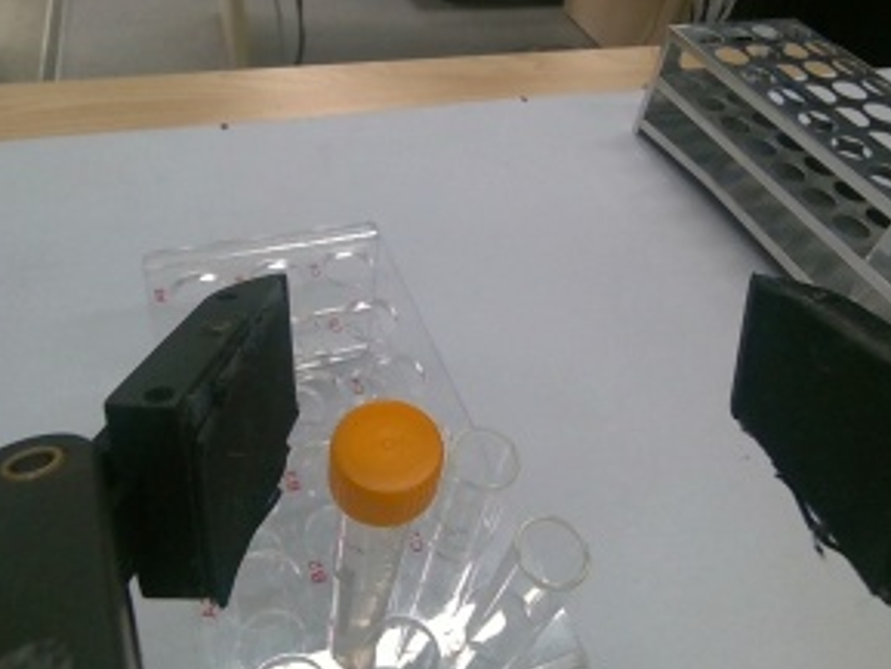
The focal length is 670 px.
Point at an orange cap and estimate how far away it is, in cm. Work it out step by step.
Location: (386, 448)
Opposite edges: (386, 402), (386, 525)
Size in the image = 525 − 402 = 123 px
Actual size ≈ 2.2 cm
Depth = focal length × actual size / size in the image = 670 × 2.2 / 123 = 12.0 cm
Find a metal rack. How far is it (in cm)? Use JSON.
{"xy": [800, 134], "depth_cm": 32.8}
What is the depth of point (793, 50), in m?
0.392
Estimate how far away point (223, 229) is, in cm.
32.9
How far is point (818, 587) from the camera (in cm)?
24.0
